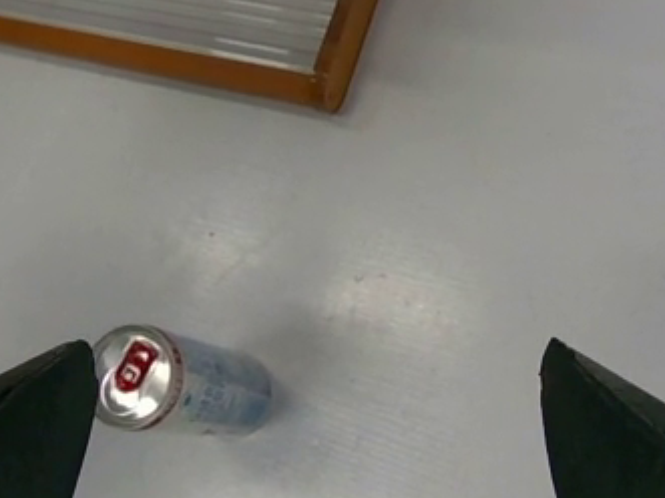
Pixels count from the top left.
Q: Which one is deeper in the image, the loose can at (181, 384) or the spot at (609, 13)?
A: spot at (609, 13)
Q: What's the straight distance from the loose can at (181, 384) over to the spot at (609, 13)? I need it in inches. Just the number.
A: 13.7
Q: Estimate how far from the lens the spot at (89, 101) is. I need it in inches. Just the number.
A: 23.4
Q: how about the spot at (507, 386), is it farther than 30in from the camera
A: no
Q: Quick one: depth of the spot at (328, 145)? I need it in inches. Just the number.
A: 20.9
Q: What's the distance to the spot at (392, 171) from the camera position? I need it in inches. Just the number.
A: 20.2
Q: How far back from the lens is the spot at (322, 264)? I need it in inches. Just the number.
A: 20.1
Q: how far away is the spot at (507, 386) from the spot at (89, 101)
I need it in inches. Just the number.
A: 14.5
